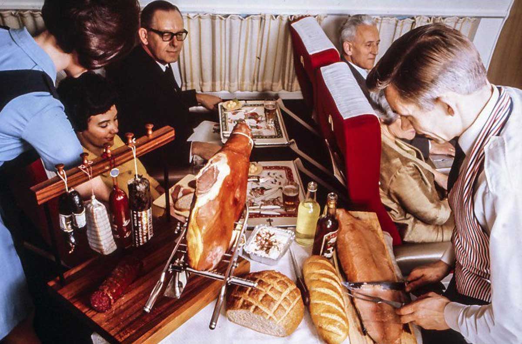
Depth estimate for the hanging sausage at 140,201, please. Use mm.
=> ~1974mm.
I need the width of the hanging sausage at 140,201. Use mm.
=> ~71mm.
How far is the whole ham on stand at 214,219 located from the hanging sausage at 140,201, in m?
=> ~0.350m.
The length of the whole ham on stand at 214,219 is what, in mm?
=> ~594mm.
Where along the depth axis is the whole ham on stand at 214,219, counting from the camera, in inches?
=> ~68.4in.
